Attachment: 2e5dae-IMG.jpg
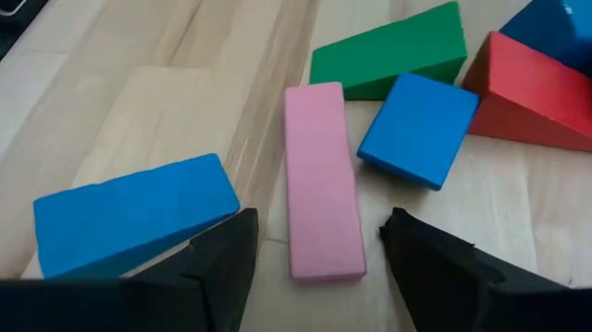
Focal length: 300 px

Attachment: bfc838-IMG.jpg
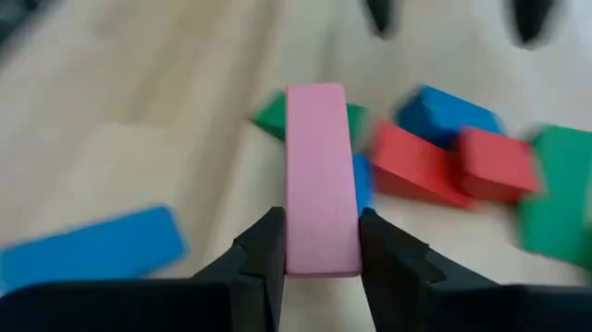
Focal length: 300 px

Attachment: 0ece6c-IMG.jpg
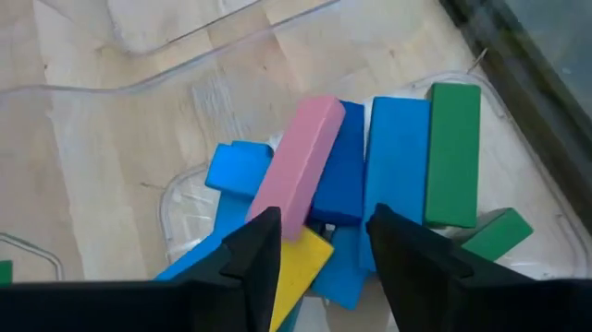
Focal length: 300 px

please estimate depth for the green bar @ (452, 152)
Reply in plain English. Approximately 0.154 m.
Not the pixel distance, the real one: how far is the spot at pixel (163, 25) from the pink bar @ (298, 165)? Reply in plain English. 0.185 m or so.
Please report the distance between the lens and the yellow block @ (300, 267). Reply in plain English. Roughly 0.150 m.
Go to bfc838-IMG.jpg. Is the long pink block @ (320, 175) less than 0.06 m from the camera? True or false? false
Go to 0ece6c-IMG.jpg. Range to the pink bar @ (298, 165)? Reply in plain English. I'd estimate 0.145 m.
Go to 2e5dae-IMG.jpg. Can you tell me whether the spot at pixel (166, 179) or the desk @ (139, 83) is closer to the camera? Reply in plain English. The spot at pixel (166, 179) sits closer.
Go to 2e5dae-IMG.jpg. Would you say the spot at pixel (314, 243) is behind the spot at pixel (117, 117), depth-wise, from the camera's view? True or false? false
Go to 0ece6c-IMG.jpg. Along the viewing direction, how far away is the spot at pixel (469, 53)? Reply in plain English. The camera is 0.198 m from the spot at pixel (469, 53).
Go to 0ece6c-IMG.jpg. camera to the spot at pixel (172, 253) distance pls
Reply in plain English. Its depth is about 0.197 m.
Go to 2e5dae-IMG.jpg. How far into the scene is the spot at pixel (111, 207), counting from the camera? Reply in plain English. 0.107 m, roughly.
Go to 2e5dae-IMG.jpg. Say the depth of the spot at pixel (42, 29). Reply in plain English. It's about 0.184 m away.
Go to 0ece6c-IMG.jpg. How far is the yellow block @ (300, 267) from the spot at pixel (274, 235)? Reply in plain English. It comes to 0.067 m.
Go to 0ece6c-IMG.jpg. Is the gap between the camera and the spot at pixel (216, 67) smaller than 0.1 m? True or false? false
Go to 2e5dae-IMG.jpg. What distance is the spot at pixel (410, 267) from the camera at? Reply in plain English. Looks like 0.087 m.
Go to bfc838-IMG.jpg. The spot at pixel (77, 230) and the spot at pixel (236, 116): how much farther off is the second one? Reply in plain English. Looks like 0.054 m.
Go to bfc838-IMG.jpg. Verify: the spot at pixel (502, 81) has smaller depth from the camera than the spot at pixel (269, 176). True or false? false
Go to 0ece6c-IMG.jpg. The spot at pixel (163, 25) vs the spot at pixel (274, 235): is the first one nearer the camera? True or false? false
